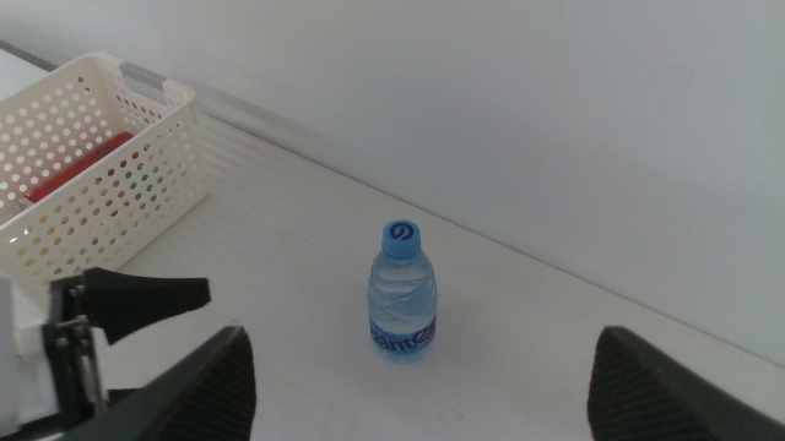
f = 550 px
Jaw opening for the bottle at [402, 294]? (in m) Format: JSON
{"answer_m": 0.058}
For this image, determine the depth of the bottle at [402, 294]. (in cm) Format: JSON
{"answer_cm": 46.4}
